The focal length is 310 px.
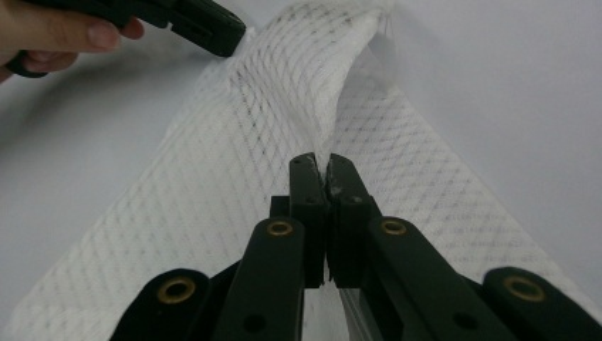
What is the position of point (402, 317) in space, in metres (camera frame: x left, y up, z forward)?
(-0.018, -0.025, 0.053)

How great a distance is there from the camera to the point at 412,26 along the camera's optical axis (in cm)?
18.5

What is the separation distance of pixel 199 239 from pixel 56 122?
17.6 centimetres

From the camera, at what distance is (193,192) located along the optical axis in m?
0.173

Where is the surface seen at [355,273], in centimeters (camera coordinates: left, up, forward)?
(-1.4, -2.6, 7.7)

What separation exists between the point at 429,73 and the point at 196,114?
0.141 m

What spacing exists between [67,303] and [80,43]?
0.142 m

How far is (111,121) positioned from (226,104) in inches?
3.85

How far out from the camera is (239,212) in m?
0.152

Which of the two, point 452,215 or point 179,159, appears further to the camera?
point 179,159

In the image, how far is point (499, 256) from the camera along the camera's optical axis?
12.3 cm

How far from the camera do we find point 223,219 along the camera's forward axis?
0.155 metres

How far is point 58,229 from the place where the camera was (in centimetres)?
19.0

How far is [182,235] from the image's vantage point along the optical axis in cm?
16.5

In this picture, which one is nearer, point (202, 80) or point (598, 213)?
point (598, 213)

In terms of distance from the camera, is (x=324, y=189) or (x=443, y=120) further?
(x=443, y=120)

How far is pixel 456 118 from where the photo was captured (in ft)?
0.503
